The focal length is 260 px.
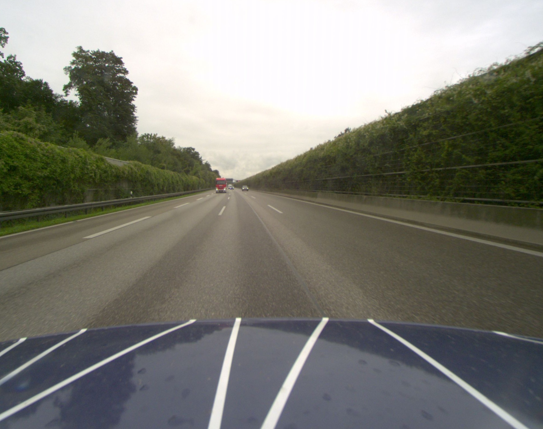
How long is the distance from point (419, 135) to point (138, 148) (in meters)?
31.2

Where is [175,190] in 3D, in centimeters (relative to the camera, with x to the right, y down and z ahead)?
(-1718, -423, 4366)

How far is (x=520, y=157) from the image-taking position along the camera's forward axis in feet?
23.5

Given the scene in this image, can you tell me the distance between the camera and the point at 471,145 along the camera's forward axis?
8.87 m

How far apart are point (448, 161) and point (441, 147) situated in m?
0.52

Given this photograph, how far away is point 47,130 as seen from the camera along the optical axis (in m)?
16.2

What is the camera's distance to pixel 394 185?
12.8 m

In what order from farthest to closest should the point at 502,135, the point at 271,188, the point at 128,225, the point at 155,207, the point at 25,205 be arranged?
the point at 271,188 → the point at 155,207 → the point at 25,205 → the point at 128,225 → the point at 502,135

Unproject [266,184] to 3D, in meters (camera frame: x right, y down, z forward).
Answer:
(-1.55, -6.84, 58.29)

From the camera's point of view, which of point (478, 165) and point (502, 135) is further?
point (478, 165)

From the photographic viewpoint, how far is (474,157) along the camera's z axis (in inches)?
350

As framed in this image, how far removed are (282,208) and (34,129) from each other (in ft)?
59.7

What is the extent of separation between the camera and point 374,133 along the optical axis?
13.5m

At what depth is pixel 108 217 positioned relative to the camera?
48.5ft

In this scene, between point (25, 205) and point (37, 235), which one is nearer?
point (37, 235)

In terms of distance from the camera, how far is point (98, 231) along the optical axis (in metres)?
9.78

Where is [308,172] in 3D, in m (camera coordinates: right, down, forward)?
(3.41, -4.24, 25.76)

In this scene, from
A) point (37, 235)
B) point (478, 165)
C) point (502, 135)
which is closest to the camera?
point (502, 135)

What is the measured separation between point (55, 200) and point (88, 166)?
3147 mm

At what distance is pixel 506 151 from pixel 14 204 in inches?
769

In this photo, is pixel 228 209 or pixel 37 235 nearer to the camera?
pixel 37 235

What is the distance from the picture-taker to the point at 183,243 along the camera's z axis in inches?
298

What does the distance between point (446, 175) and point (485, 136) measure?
1976mm
